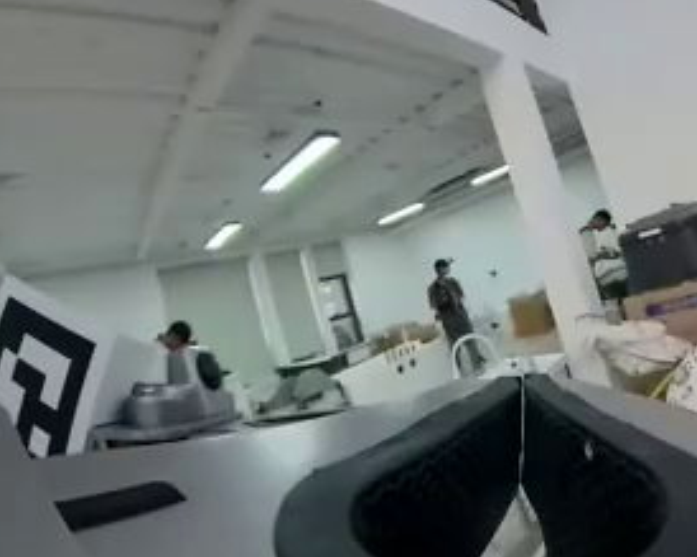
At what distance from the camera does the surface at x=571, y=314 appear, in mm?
1914 millimetres.

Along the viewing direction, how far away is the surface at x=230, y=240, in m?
5.730 metres.

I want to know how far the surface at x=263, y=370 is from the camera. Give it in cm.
615.9 centimetres.

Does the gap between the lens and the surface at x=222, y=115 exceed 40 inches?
Yes.

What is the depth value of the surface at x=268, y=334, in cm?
604.5 centimetres.

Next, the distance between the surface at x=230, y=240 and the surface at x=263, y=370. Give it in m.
1.926 metres.

